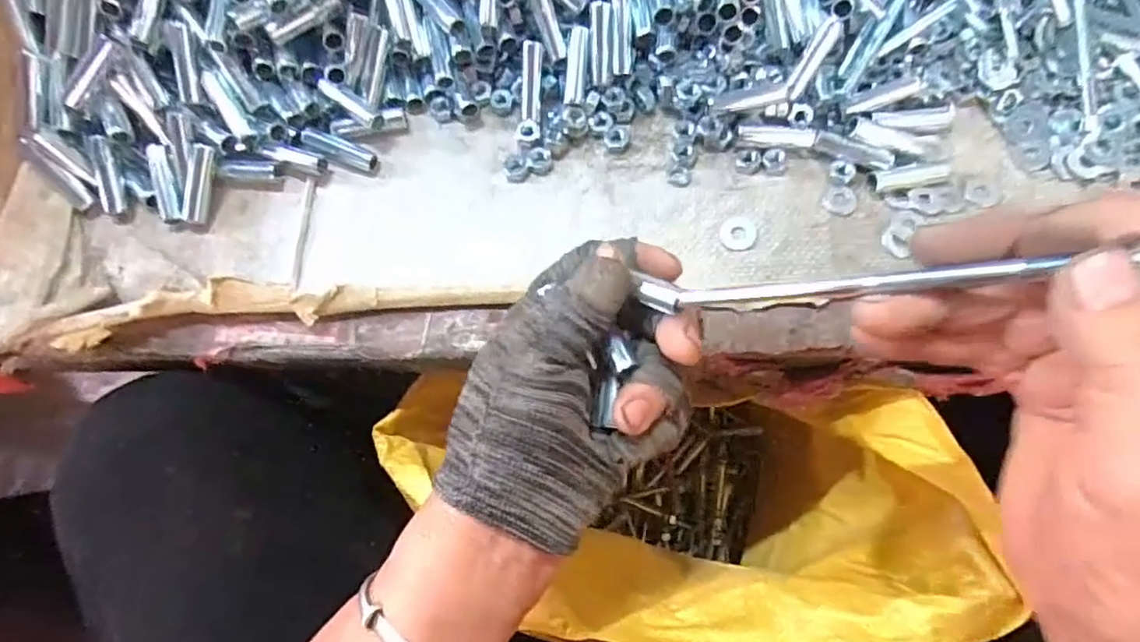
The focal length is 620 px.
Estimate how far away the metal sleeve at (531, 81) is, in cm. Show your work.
Edge pixels: (534, 41), (529, 120)
True span ≈ 4.5 cm
Apparent span = √((534 - 529)² + (120 - 41)²) = 79 px
Depth = focal length × true span / apparent span = 620 × 4.5 / 79 = 35.3 cm
